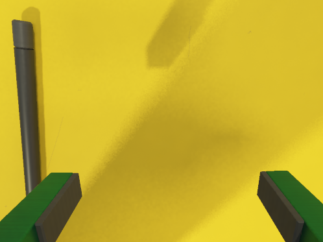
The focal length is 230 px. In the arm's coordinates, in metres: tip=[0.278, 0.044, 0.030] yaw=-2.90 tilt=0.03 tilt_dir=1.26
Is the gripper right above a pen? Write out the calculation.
Pen: pixel (27, 101)
Where the gripper would land: (170, 132)
Error right in the picture: about -0.085 m
Error up in the picture: about 0.024 m
Picture right, in the arm's axes = (cos(yaw), sin(yaw)) = (cos(-2.90), sin(-2.90)) = (-0.971, -0.239)
Picture up, in the arm's axes = (-sin(yaw), cos(yaw)) = (0.239, -0.971)
Move = error right * picture right + error up * picture up = -0.085 * (-0.971, -0.239) + 0.024 * (0.239, -0.971) = (0.088, -0.003) m
Goal = tip + move = (0.278, 0.044) + (0.088, -0.003) = (0.366, 0.041) m
Length of the move = sqrt(0.088^2 + (-0.003)^2) = 0.088 m
Lined up (within 0.02 m)? 0.088 >= 0.02, so no
